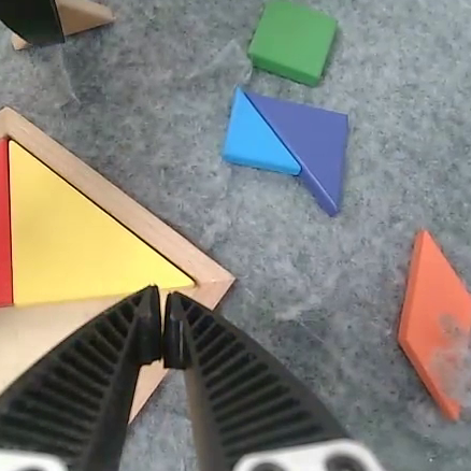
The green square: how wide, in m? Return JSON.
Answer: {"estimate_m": 0.036}
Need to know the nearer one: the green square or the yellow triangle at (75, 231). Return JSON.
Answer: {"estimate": "yellow triangle"}
